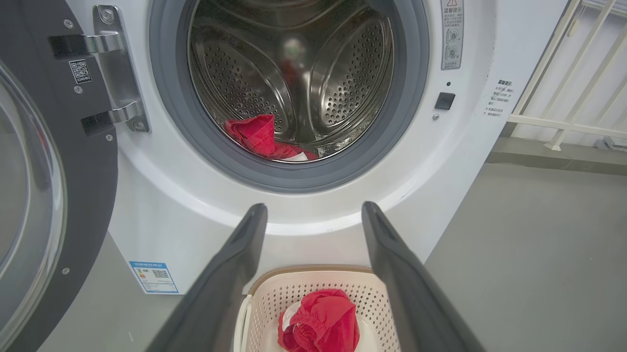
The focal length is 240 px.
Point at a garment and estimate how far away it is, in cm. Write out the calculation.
Location: (321, 330)
Edge pixels: (278, 320), (356, 320)
Size in the image = 356 - 278 = 78 px
True size ≈ 15.1 cm
Depth = focal length × true size / size in the image = 240 × 15.1 / 78 = 46.5 cm
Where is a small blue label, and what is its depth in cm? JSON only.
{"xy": [151, 272], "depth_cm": 43.2}
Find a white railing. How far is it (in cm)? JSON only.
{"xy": [562, 108], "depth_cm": 113.7}
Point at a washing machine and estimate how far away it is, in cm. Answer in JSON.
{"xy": [114, 50], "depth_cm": 23.4}
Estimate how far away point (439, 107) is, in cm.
29.5
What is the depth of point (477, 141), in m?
0.31
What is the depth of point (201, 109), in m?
0.32
